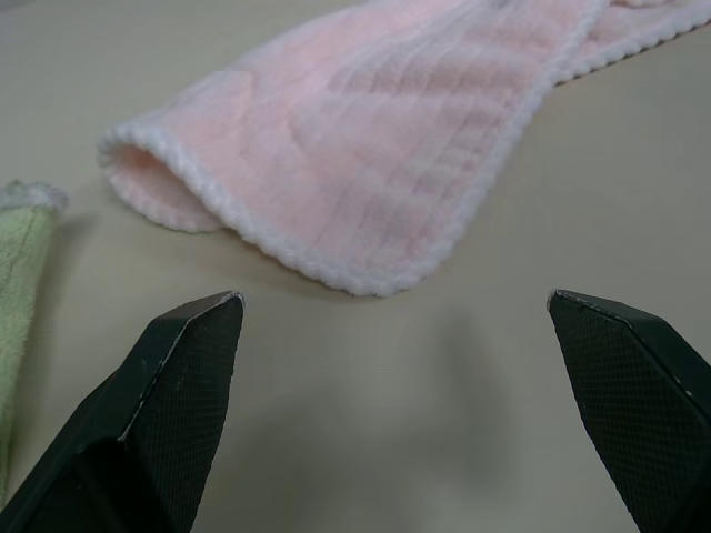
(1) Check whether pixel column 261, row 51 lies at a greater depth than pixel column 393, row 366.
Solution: yes
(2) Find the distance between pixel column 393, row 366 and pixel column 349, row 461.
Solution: ~1.3 in
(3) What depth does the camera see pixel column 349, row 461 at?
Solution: ~4.9 in
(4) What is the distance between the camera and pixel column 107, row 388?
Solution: ~2.4 in
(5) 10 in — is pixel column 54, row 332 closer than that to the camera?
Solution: yes
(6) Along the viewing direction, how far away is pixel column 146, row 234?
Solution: ~7.5 in
